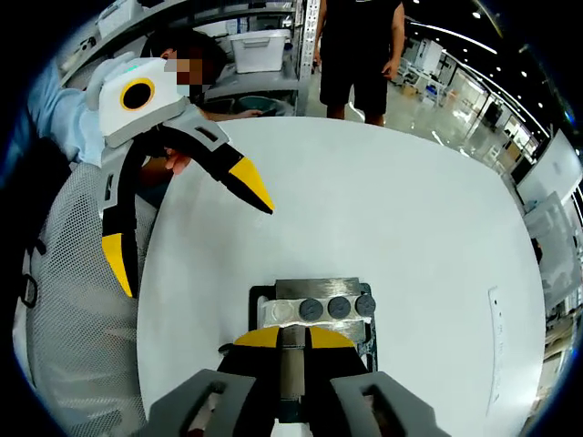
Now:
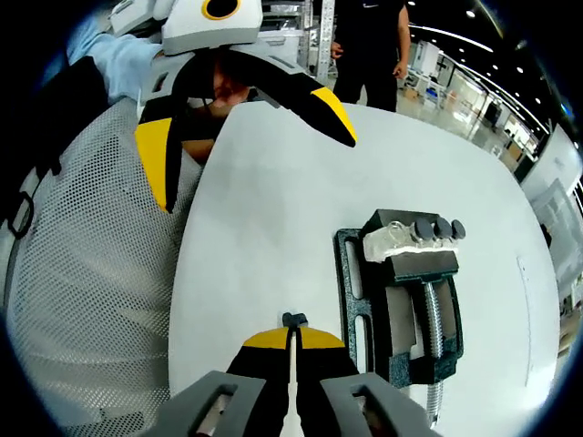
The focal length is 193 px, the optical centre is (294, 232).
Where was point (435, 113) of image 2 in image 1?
[433, 111]
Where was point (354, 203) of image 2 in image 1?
[279, 253]
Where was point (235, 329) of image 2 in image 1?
[174, 354]
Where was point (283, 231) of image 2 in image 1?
[210, 282]
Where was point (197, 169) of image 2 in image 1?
[152, 213]
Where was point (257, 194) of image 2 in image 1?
[194, 242]
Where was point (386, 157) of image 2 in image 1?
[336, 190]
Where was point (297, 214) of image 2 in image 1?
[223, 265]
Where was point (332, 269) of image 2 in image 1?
[244, 319]
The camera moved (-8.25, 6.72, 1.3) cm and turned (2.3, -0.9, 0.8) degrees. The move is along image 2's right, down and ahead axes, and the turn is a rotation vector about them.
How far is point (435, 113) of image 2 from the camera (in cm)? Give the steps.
Match in image 1: (433, 111)
Lens distortion: too large to triangulate
Depth ≈ 258.4 cm
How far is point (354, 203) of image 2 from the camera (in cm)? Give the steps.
Match in image 1: (279, 253)
Lens distortion: small
Corrected for the turn = (279, 253) rotated by (-2.3, 0.9, -0.8) degrees = (282, 261)
Disparity in x = 282 − 354 = -72 px
Pixels from centre = 282 − 294 = -12 px
Depth = (focal length × move right − pixels from centre × move ahead) ÷ disparity = (193 × (-8.25) − (-12) × 1.3) ÷ (-72) = (-1592.25 − (-15.6)) ÷ (-72) = -1576.65 ÷ (-72) = 21.9 cm
